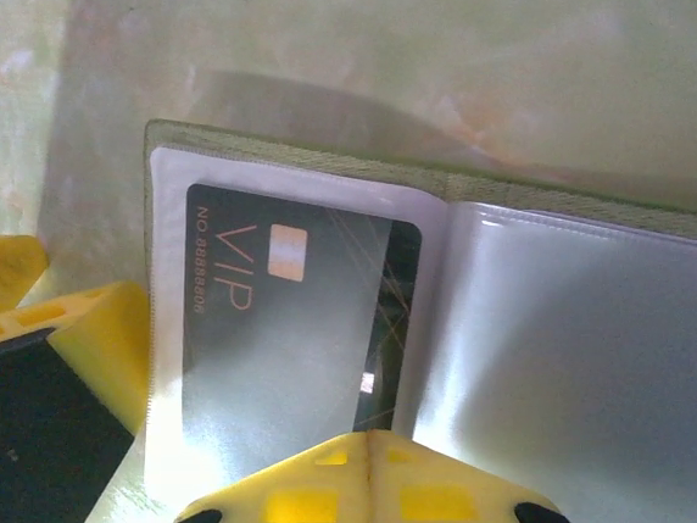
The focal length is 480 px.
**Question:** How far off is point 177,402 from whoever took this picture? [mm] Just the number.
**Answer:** 131

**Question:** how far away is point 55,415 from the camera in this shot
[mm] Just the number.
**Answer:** 104

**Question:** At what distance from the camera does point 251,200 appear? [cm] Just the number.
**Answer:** 10.9

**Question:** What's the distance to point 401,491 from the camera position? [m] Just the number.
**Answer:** 0.069

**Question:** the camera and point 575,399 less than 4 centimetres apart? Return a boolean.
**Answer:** false

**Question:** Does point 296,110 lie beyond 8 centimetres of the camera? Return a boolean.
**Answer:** true

